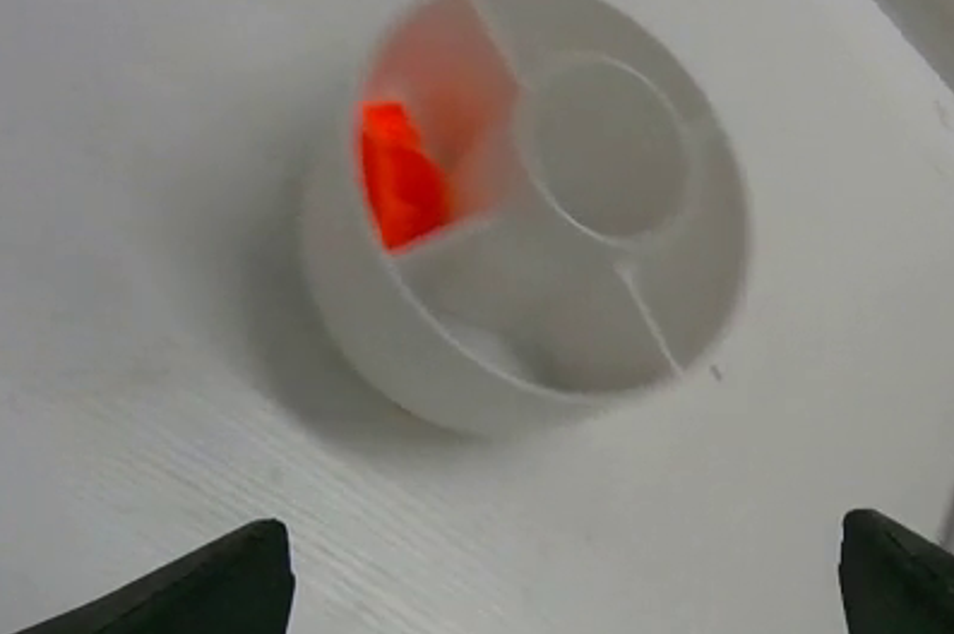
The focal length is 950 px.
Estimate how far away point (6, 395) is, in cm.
29.7
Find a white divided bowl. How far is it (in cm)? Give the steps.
Position in the image: (580, 282)
Edges: (311, 285), (714, 120)
Apparent size = √((714 − 311)² + (285 − 120)²) = 435 px
True size ≈ 15.4 cm
Distance = focal length × true size ÷ apparent size = 950 × 15.4 ÷ 435 = 33.6 cm
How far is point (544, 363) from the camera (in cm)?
36.5
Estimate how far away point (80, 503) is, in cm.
30.2
